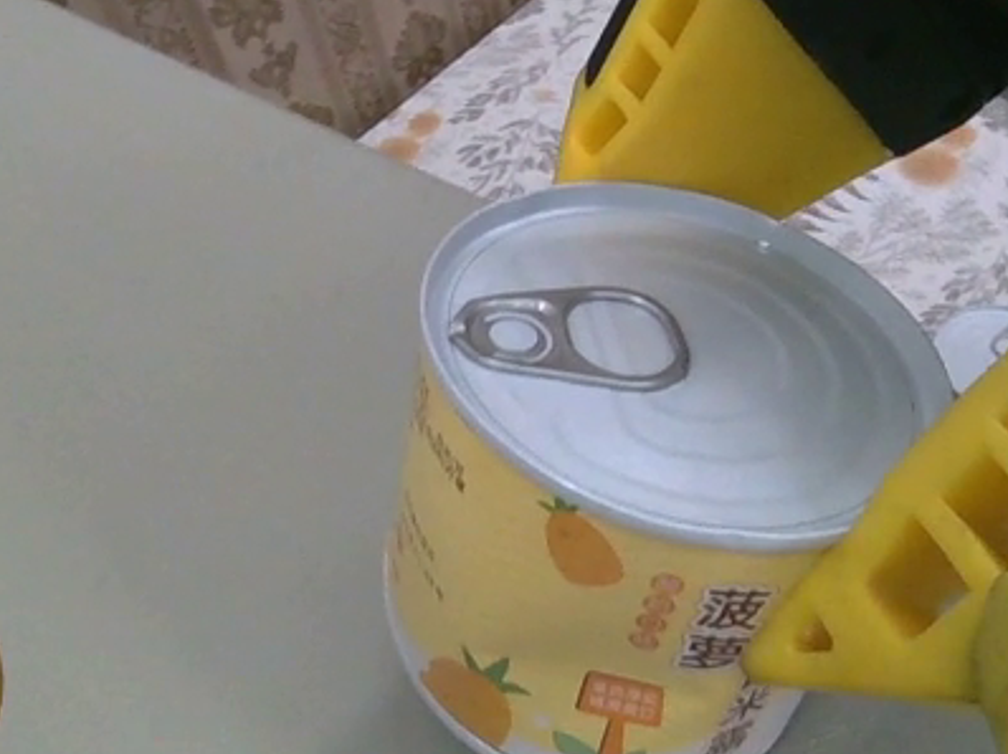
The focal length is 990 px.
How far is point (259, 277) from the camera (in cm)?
26.2
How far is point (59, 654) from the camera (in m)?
0.200
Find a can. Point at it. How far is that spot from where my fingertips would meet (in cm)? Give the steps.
Where the fingertips would meet: pixel (486, 632), depth ≈ 9.4 cm
Can: pixel (669, 398), depth ≈ 12.9 cm
Ahead = object depth − fingertip depth = 12.9 − 9.4 = 3.5 cm
Right of the fingertips ≈ 2.5 cm
Down from the fingertips ≈ -1.8 cm
Distance = √(ahead² + right² + down²) = √(3.5² + 2.5² + (-1.8)²) = 4.7 cm
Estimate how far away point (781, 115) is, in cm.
16.3
